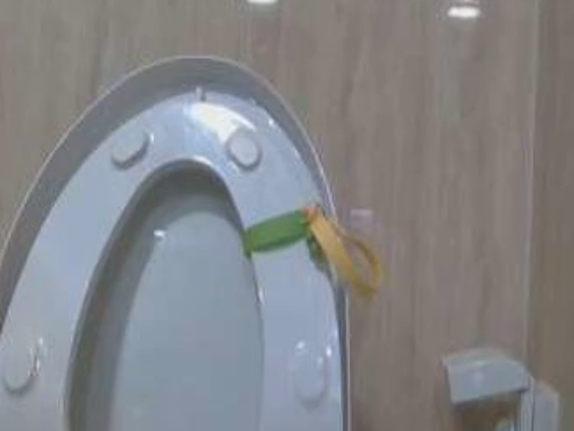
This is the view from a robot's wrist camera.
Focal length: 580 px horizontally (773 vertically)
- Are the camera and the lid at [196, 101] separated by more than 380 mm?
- yes
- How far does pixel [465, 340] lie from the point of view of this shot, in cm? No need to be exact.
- ~93 cm
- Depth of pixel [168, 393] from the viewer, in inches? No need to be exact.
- ~26 in
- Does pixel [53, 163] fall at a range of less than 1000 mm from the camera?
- yes
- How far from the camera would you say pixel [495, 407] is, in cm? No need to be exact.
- ~92 cm
